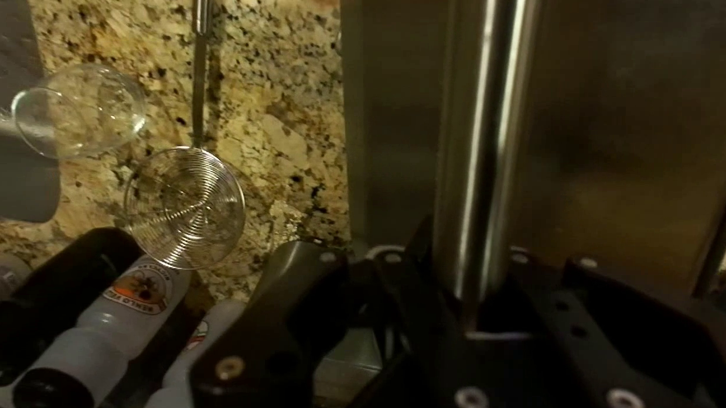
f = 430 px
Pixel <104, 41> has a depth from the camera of 45.8 centimeters.
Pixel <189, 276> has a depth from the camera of 57.9 centimeters.
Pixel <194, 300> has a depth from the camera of 60.1 centimeters.
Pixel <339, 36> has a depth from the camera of 42.0 centimeters.
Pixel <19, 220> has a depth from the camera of 58.1 centimeters.
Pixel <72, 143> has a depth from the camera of 50.5 centimeters.
